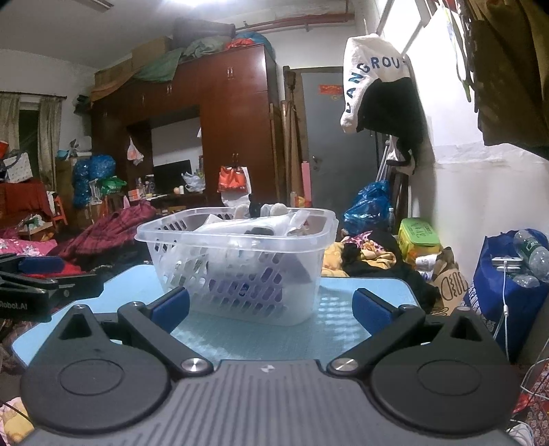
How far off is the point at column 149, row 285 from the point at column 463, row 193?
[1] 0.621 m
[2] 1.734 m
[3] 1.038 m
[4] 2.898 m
3
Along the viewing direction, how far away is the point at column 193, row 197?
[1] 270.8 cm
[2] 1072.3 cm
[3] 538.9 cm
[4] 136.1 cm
1
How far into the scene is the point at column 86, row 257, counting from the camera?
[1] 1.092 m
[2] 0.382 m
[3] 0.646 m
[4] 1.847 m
1
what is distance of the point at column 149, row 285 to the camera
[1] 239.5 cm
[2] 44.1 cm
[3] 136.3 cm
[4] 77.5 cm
2
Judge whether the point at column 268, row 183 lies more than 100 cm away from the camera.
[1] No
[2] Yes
2
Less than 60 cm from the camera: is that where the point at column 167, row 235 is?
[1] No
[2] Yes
2
